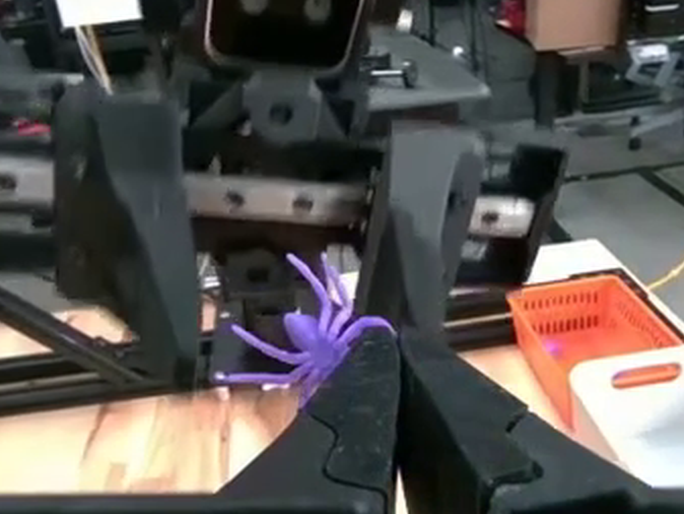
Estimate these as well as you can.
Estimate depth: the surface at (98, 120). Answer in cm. approx. 15.4 centimeters
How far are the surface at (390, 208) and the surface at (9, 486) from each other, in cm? approx. 52.2 centimeters
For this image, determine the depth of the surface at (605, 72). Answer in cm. approx. 355.3 centimeters
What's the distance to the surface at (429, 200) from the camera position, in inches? approx. 6.5 inches
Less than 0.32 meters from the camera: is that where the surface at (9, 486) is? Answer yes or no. no
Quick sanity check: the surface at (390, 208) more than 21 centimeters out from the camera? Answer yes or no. no
